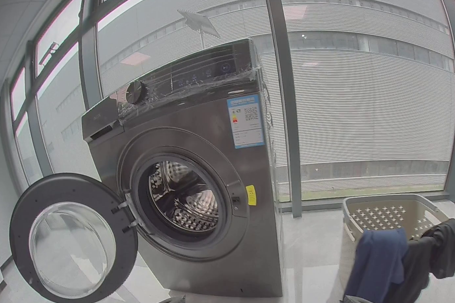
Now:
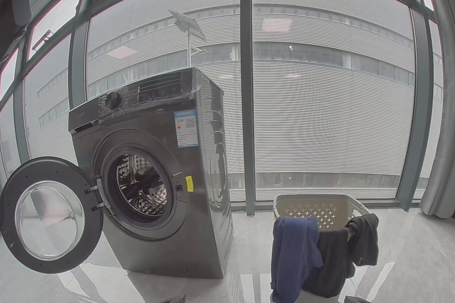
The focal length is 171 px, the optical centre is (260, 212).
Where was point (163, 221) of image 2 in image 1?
[214, 239]
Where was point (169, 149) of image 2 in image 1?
[221, 151]
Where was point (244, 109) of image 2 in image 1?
[283, 98]
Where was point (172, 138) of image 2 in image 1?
[226, 136]
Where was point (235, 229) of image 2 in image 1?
[285, 235]
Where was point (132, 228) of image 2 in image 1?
[175, 248]
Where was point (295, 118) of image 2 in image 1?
[340, 106]
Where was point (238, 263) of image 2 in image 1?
[296, 276]
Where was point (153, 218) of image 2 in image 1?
[200, 235]
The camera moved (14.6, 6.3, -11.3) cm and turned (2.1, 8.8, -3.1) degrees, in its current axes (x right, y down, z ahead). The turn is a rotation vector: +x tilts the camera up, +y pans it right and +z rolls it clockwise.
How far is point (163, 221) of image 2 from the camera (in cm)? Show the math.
Same point in image 1: (214, 239)
Lens distortion: too large to triangulate
Depth ~ 61.7 cm
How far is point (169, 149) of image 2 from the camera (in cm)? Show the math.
Same point in image 1: (221, 151)
Lens distortion: too large to triangulate
Depth ~ 48.5 cm
